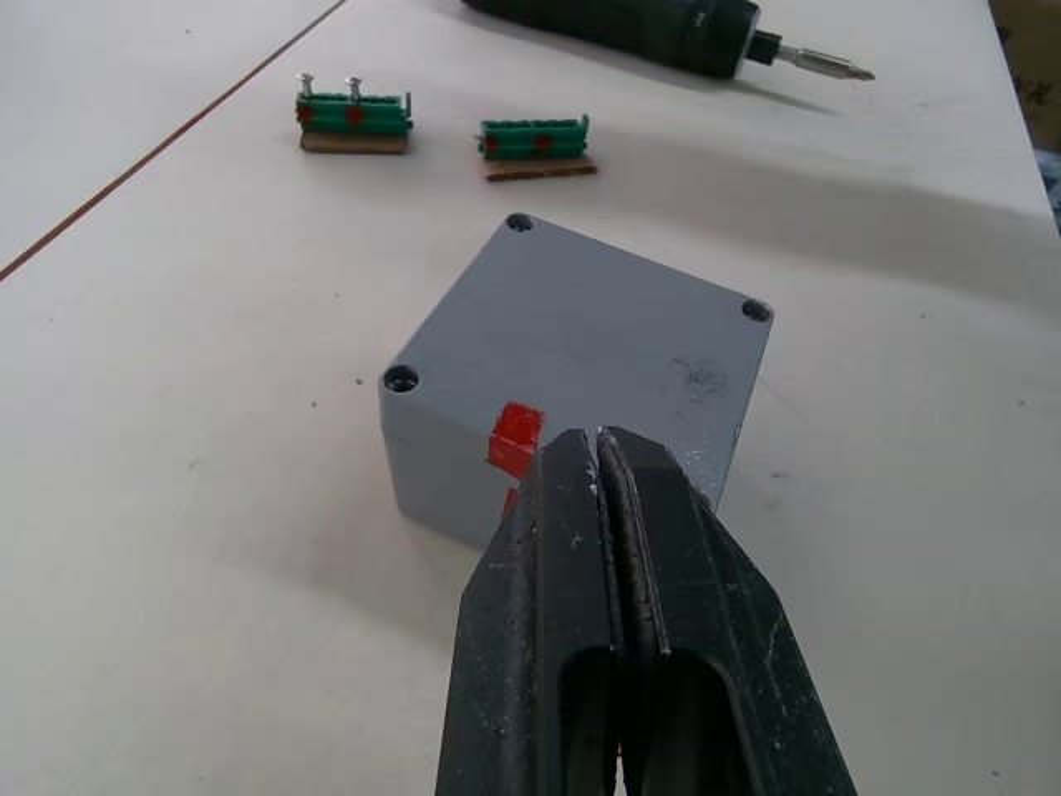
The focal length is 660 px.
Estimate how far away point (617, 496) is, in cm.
7.6
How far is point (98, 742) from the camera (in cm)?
14.5
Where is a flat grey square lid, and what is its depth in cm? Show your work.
Location: (614, 342)
Opposite edges: (437, 307), (746, 401)
Size in the image = sqrt((746 - 437)**2 + (401 - 307)**2) = 323 px
Real size ~ 7.5 cm
Distance = focal length * real size / size in the image = 660 * 7.5 / 323 = 15.3 cm
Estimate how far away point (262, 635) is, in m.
0.161
